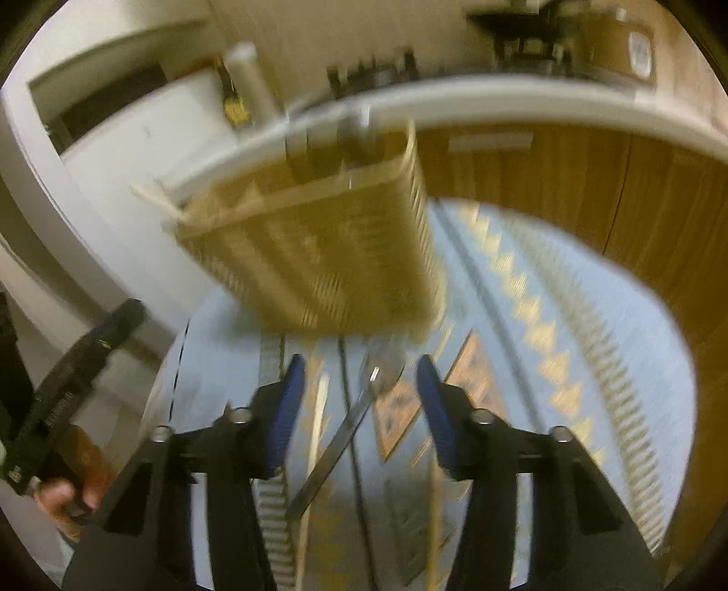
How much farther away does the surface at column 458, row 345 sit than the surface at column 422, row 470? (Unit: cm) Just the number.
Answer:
4.7
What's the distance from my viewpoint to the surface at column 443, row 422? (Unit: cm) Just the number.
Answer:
7.9
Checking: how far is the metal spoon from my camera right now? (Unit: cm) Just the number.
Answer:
20.1
